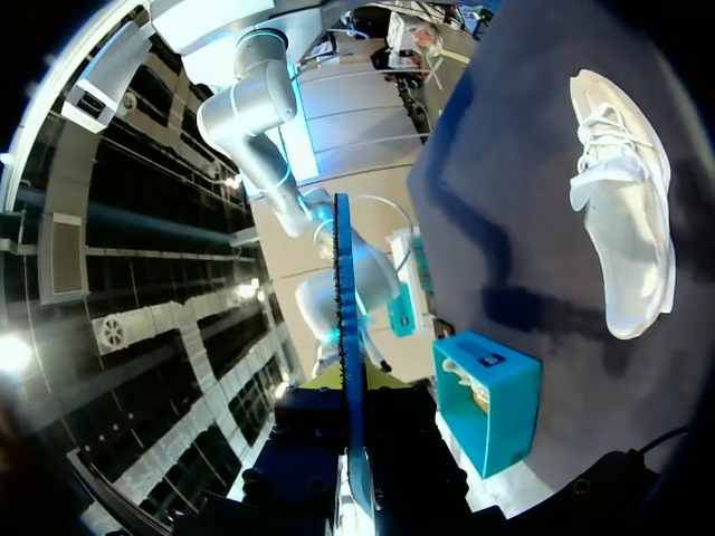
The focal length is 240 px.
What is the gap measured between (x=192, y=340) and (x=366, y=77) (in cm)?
544.0

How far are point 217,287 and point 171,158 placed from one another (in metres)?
3.353

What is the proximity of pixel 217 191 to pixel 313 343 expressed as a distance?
17.395 ft

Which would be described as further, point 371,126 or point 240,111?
point 371,126

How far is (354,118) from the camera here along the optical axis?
2.071 metres

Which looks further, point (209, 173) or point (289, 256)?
point (209, 173)

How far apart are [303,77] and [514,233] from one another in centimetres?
275.5

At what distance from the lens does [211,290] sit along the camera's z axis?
4.845m

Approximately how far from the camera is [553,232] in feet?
0.934

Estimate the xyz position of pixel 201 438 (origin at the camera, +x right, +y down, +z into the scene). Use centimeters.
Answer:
(-324.0, 347.6, 326.2)

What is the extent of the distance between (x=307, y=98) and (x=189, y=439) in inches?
235.14

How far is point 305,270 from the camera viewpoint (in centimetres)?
227.4

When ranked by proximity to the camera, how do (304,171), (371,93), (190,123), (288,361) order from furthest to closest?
(288,361) → (190,123) → (371,93) → (304,171)

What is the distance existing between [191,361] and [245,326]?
7.303 ft

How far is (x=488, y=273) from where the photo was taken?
1.743 feet

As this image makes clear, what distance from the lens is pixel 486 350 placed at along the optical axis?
0.512 meters

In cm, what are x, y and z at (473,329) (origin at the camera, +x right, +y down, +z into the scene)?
(37.7, 18.1, 67.6)

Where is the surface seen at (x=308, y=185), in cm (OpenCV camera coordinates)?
(-43.6, -82.2, 208.4)

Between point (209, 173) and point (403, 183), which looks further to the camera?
point (209, 173)

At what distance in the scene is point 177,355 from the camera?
3.476 m

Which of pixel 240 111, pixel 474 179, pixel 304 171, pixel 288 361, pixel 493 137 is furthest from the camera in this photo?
pixel 288 361

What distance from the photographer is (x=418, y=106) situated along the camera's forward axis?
1.984 metres

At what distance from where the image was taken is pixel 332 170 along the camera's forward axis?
6.834ft
